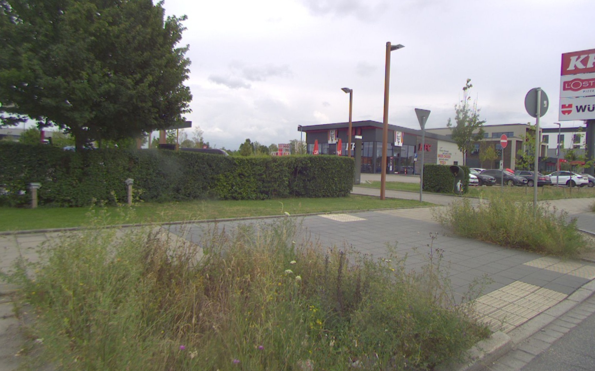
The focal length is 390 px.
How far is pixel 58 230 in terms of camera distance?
6.26m

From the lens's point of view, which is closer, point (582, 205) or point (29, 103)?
point (29, 103)

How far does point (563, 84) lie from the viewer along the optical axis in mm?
59916

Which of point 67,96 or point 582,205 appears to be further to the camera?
point 582,205

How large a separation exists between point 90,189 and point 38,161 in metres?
1.21

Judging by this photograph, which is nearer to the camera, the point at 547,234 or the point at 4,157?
the point at 547,234

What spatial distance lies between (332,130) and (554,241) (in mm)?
49701

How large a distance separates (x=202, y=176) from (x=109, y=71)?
11.9ft

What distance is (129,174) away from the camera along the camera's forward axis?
9915 mm

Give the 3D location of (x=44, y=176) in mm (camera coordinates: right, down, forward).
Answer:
(-5671, -199, 8844)

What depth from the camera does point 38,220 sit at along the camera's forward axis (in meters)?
6.73

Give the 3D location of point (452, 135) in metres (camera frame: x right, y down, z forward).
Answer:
(8.50, -2.67, 20.95)

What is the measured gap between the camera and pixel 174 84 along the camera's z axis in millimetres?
9315

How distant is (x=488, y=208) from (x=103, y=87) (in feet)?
25.9

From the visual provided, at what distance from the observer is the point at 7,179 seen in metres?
8.62

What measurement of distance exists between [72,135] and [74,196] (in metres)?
1.36

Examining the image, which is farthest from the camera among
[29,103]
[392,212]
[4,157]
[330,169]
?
[330,169]

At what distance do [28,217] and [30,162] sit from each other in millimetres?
2294

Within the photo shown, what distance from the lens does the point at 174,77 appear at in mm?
9308

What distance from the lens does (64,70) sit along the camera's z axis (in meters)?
7.63

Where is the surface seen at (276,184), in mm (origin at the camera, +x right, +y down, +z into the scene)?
(-686, -19, 13124)

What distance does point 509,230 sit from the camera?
725 cm

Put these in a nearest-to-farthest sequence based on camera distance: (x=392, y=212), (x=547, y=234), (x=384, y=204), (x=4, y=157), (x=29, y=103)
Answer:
(x=547, y=234) < (x=29, y=103) < (x=4, y=157) < (x=392, y=212) < (x=384, y=204)
